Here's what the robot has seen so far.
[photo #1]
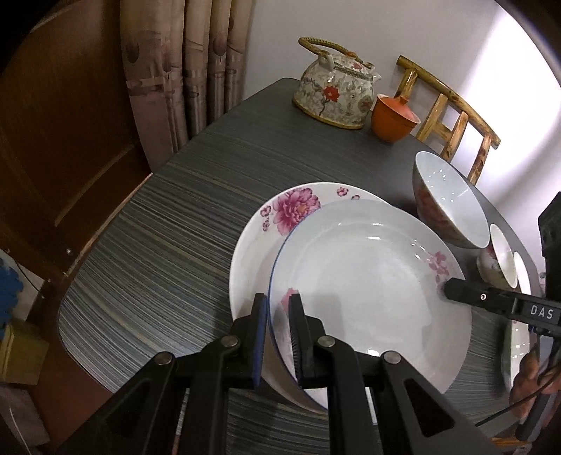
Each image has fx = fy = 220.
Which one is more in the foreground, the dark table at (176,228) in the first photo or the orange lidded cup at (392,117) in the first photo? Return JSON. {"result": "dark table"}
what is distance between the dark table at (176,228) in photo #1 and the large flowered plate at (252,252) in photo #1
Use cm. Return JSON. {"result_cm": 7.7}
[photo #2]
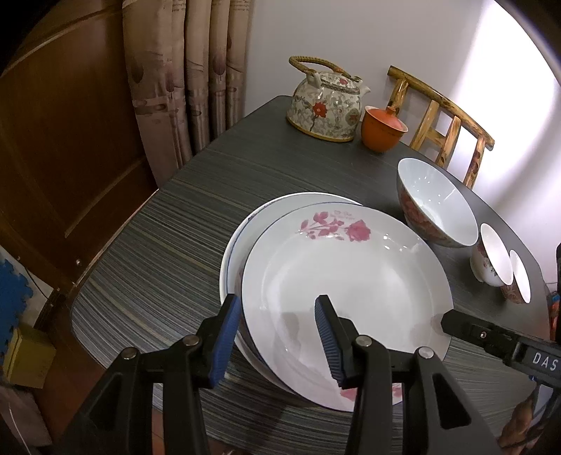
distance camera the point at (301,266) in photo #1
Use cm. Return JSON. {"result_cm": 15.1}
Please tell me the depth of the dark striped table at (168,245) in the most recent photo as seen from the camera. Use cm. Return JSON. {"result_cm": 18.9}
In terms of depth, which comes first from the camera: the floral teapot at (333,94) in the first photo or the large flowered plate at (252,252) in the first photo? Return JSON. {"result": "large flowered plate"}
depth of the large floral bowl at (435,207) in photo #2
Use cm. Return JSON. {"result_cm": 26.4}
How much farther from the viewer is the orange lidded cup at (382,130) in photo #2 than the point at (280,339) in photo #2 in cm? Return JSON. {"result_cm": 16.7}
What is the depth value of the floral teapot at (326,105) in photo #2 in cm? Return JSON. {"result_cm": 28.6}
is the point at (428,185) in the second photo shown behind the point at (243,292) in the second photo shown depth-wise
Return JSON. {"result": true}
